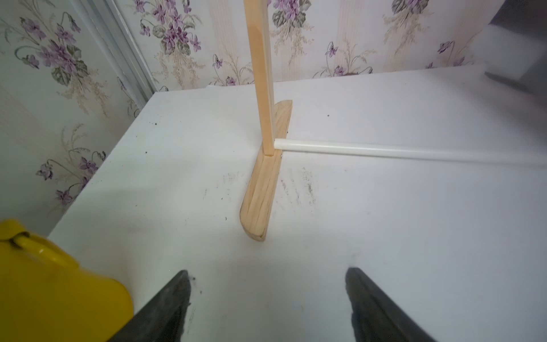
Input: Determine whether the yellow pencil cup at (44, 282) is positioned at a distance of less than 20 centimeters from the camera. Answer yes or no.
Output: yes
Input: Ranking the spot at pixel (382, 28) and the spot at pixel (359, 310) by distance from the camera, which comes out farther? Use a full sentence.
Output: Of the spot at pixel (382, 28) and the spot at pixel (359, 310), the camera is farther from the spot at pixel (382, 28).
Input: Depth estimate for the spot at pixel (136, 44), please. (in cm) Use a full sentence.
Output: The z-distance from the camera to the spot at pixel (136, 44) is 39.3 centimeters.
